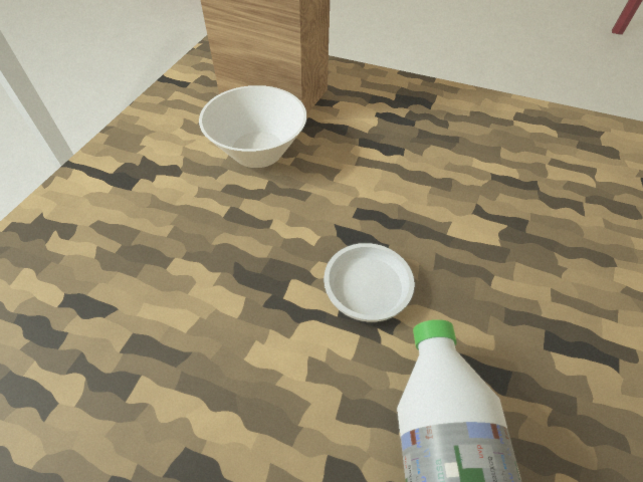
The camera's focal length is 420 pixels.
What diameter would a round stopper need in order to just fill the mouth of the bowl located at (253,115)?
~4 inches
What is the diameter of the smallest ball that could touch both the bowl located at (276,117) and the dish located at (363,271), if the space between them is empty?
~5 inches
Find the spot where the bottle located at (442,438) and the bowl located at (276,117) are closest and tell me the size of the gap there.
~9 inches
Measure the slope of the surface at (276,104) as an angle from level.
~60°
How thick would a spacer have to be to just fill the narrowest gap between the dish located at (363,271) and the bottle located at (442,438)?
~1 inch
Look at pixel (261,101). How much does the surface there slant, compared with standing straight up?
~30°
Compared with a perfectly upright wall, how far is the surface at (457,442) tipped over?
~76°
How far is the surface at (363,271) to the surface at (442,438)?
~7 inches
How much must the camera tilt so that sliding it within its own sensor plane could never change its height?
~37°
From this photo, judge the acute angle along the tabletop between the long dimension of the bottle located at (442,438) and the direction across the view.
~89°
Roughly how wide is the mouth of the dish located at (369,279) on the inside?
~3 inches
